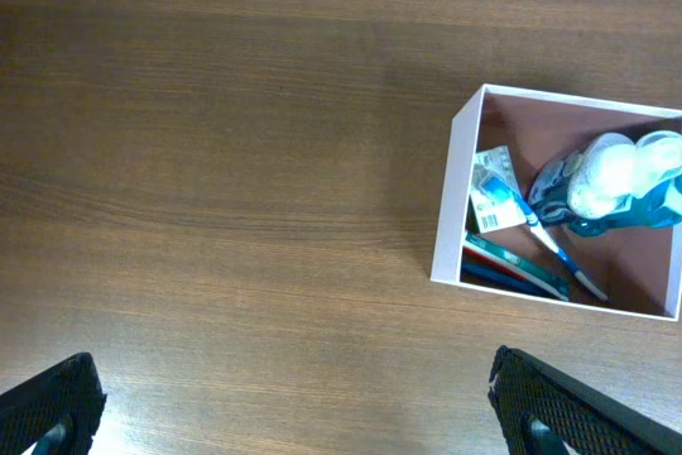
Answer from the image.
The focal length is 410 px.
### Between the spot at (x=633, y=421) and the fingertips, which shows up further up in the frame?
the fingertips

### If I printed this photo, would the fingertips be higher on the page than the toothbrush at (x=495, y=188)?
no

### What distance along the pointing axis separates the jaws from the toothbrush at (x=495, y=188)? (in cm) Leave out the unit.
33.1

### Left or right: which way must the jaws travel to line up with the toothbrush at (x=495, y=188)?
right

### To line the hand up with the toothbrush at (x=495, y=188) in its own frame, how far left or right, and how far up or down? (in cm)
20.1 right, then 7.8 down

